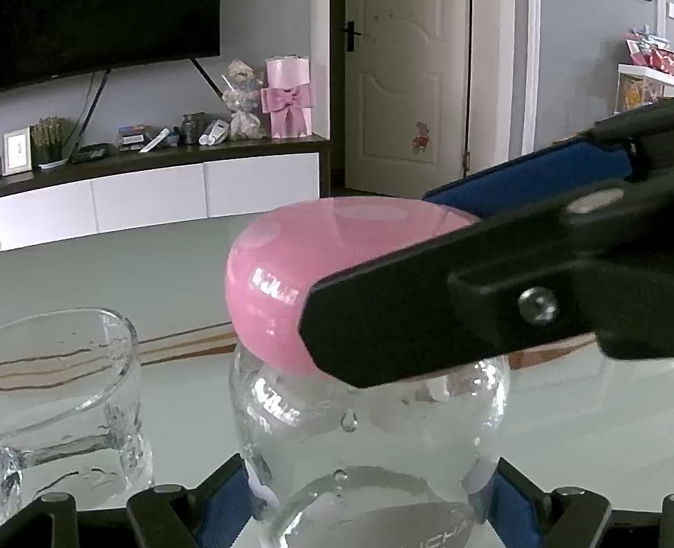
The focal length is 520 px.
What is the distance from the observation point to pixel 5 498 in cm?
11.3

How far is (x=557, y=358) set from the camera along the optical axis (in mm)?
292

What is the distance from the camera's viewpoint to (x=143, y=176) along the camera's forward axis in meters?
1.400

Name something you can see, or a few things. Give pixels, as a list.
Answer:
- cup (34,406)

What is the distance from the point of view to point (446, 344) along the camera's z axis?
0.258 feet
